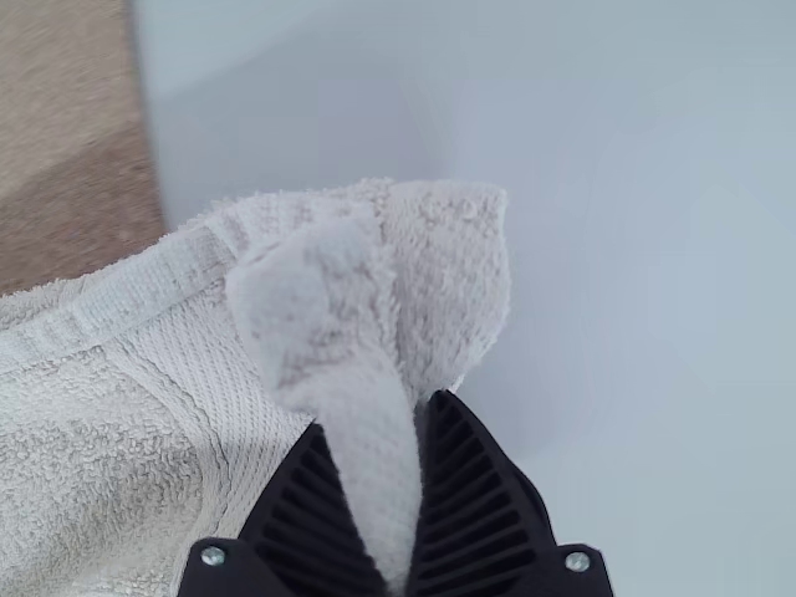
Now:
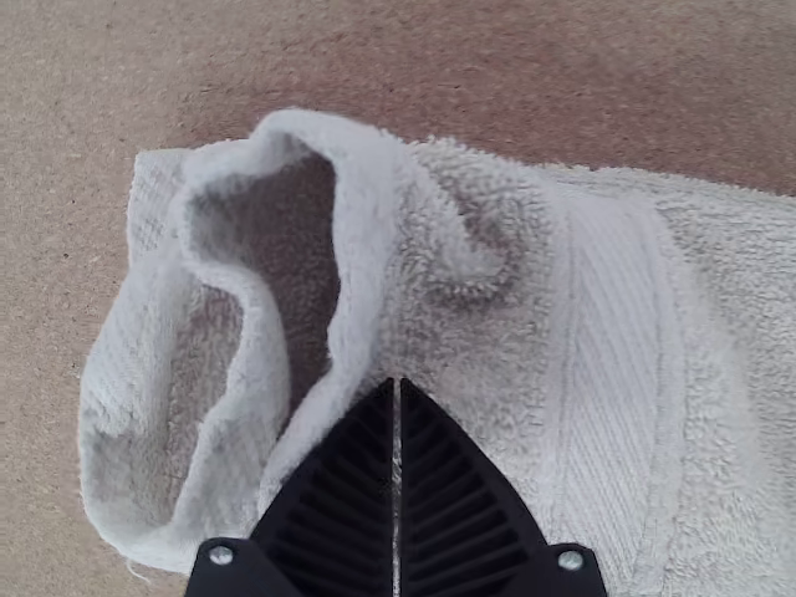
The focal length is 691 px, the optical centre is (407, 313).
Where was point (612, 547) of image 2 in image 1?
out of view
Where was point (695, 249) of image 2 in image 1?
out of view
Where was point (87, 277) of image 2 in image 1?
out of view
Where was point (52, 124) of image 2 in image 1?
out of view
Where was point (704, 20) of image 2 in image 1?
out of view
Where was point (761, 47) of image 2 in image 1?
out of view
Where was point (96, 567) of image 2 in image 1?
out of view
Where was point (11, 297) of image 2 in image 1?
out of view
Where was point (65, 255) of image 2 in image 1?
out of view
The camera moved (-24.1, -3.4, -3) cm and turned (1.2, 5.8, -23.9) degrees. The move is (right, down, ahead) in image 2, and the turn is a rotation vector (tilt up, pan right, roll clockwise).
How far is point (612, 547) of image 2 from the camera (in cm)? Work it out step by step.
Same point in image 1: out of view, so can't triangulate
Depth by eye ≈ 16.1 cm
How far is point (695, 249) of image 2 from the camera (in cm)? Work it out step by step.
Same point in image 1: out of view, so can't triangulate
Depth by eye ≈ 16.4 cm
